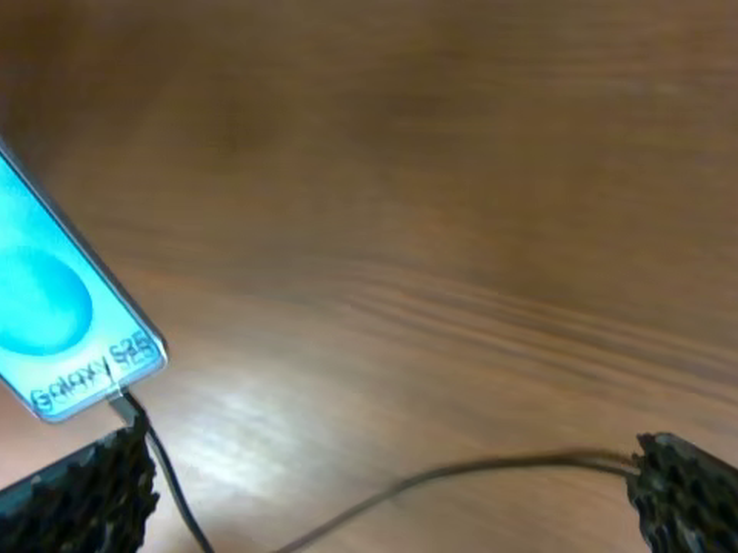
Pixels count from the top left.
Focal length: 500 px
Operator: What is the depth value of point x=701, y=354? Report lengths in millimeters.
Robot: 259
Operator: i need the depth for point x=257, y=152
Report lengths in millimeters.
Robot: 442
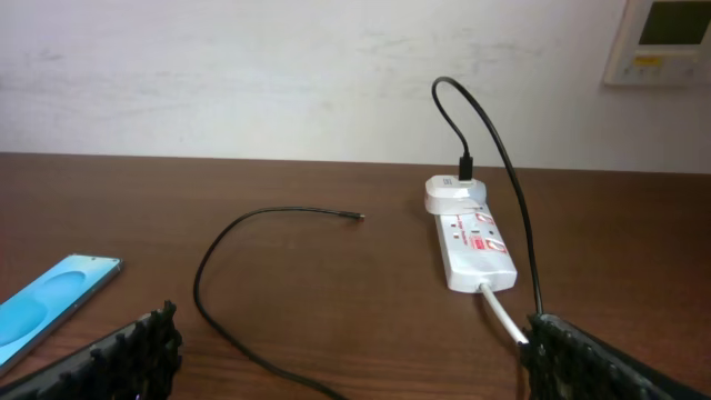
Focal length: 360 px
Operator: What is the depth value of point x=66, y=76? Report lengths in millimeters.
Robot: 595
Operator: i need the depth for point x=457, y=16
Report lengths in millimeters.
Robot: 509
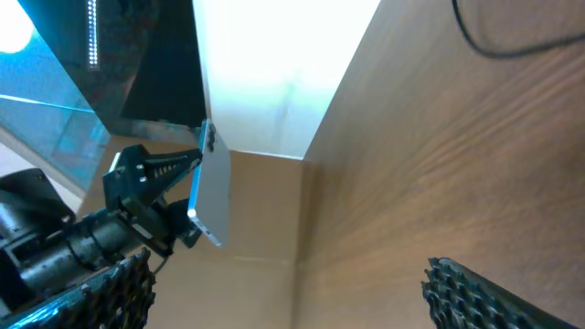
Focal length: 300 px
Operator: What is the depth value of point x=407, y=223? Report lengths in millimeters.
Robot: 359
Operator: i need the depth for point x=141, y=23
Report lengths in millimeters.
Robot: 710
